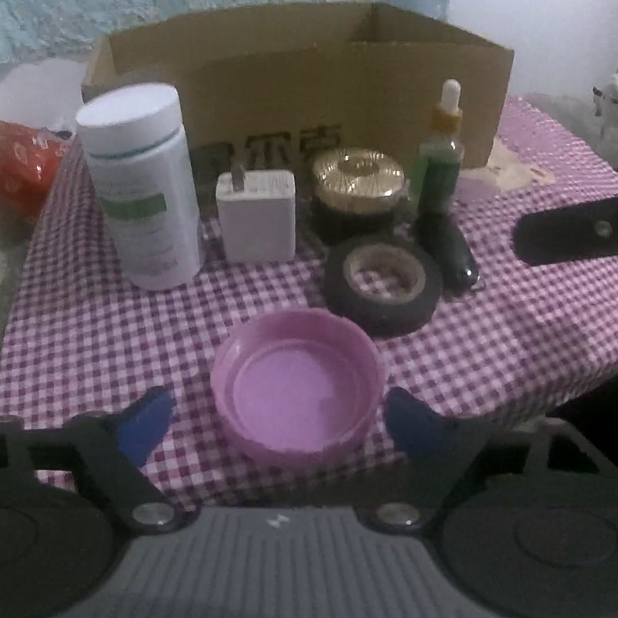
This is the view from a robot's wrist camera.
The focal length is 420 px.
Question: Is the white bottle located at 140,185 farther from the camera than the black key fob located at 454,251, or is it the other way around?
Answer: The black key fob

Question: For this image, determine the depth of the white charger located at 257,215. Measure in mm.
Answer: 224 millimetres

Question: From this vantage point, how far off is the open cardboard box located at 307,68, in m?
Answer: 0.222 metres

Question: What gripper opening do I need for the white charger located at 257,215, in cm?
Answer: 4.2 centimetres

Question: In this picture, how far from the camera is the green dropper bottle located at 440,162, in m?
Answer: 0.244 metres

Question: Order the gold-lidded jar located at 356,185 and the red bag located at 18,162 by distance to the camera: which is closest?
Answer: The gold-lidded jar

